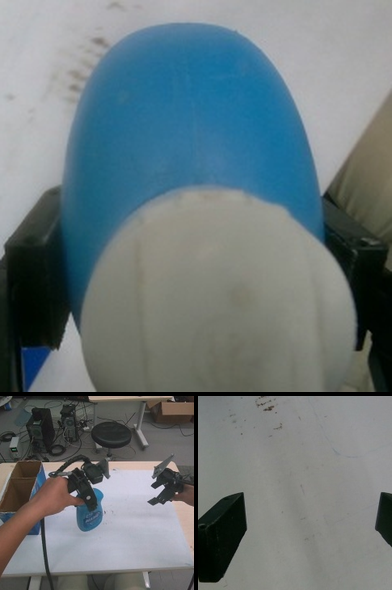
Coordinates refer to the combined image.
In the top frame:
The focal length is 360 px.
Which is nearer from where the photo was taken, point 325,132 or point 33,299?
point 33,299

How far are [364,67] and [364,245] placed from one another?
291 mm

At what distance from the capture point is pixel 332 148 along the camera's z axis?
0.33 meters

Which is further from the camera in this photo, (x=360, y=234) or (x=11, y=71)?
(x=11, y=71)

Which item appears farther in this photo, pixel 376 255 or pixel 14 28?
pixel 14 28

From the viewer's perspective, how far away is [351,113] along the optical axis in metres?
0.33

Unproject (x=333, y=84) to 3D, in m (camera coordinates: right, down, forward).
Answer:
(0.117, -0.096, 0.324)

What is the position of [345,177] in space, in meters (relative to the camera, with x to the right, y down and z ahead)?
(0.193, -0.025, 0.498)

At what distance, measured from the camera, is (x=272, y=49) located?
12.41 inches

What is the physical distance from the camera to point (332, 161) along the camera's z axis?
333 millimetres

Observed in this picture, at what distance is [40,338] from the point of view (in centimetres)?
7.5

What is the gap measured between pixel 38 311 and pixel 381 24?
0.35 metres

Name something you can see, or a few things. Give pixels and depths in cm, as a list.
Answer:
- white cap (217, 298): 5.4 cm

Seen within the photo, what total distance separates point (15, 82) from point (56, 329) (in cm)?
28.8

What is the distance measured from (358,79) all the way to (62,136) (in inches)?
10.32

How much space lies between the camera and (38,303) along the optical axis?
0.238 feet

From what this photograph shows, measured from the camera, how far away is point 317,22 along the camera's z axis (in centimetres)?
31.6

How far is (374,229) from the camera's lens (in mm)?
511
